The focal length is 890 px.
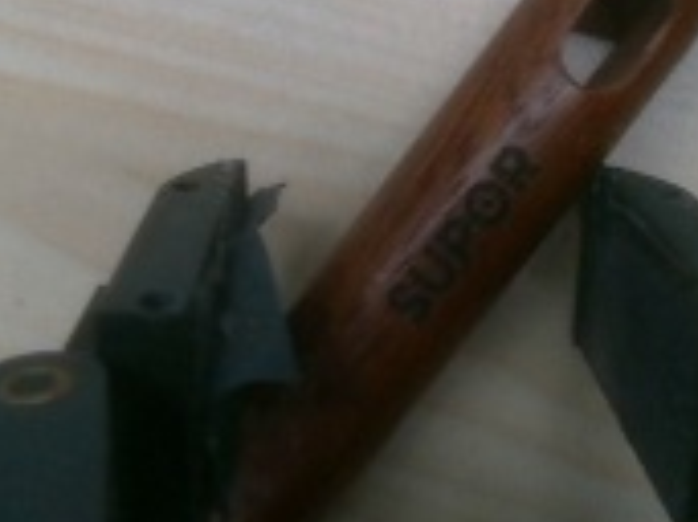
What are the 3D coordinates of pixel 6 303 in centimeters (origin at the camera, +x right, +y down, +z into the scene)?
(-4.8, 0.6, 12.3)

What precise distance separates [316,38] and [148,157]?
0.028 metres

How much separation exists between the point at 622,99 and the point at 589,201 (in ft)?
0.042

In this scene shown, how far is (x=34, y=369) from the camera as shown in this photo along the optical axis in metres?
0.068

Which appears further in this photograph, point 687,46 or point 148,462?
point 687,46

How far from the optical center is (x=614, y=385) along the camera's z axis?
0.088 metres

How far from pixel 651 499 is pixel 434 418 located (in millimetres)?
30

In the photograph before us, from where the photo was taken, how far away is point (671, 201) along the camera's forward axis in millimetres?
85

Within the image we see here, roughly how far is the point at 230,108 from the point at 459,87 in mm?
31

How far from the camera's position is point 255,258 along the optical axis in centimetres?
8.9

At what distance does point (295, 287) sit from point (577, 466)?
0.044 metres

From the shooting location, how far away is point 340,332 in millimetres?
97

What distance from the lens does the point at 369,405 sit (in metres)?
0.105

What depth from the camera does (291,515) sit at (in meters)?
0.108

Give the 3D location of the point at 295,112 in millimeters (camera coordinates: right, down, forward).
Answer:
(-7, -20, 116)

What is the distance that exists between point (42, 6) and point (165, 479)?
73 mm

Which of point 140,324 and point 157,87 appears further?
point 157,87

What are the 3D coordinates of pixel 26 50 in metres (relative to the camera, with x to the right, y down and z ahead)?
(-0.044, -0.029, 0.118)

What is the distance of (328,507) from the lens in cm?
11.2

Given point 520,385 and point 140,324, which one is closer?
point 140,324

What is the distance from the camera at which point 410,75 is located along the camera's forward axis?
0.114 meters
